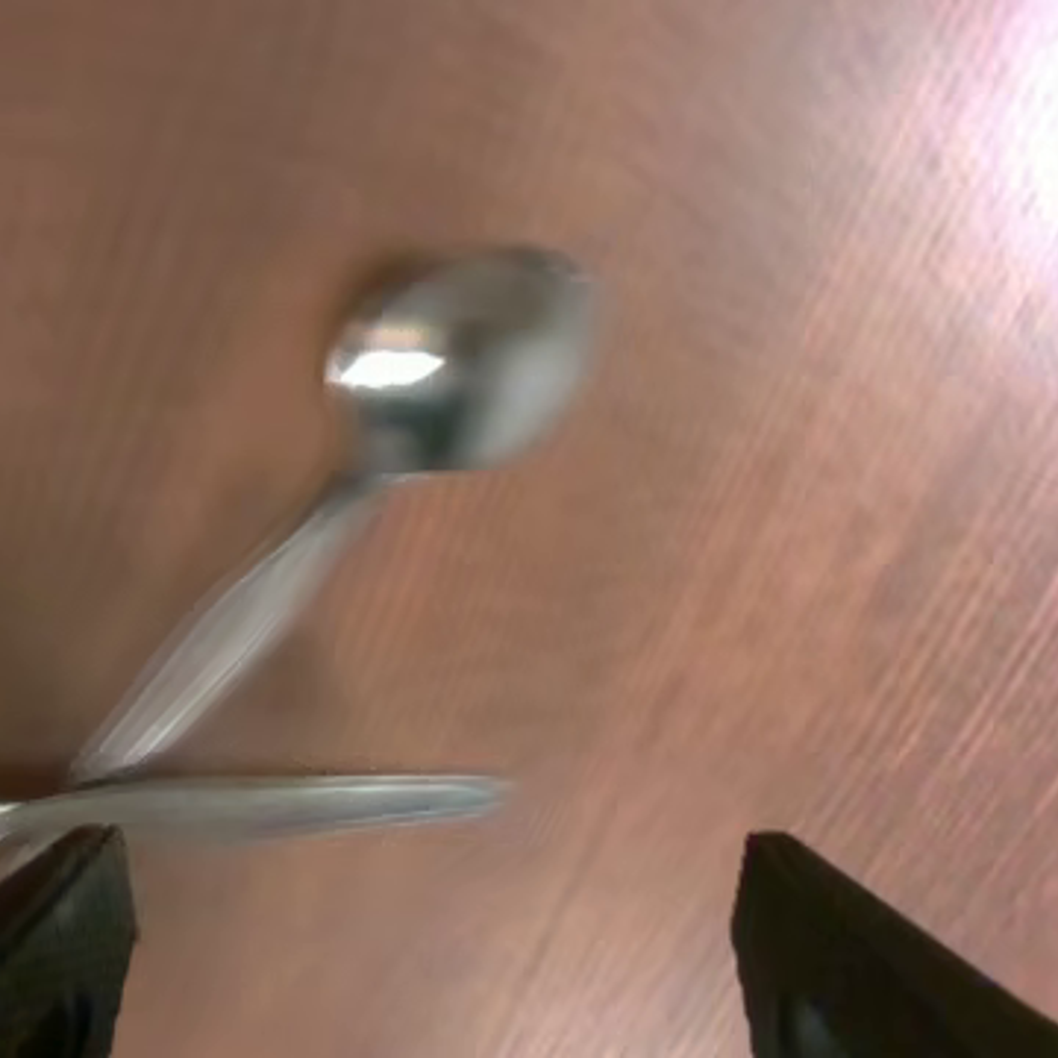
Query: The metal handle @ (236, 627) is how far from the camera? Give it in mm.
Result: ~154 millimetres
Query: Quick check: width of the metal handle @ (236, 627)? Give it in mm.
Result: ~12 millimetres
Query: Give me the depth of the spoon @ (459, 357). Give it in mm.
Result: ~139 millimetres
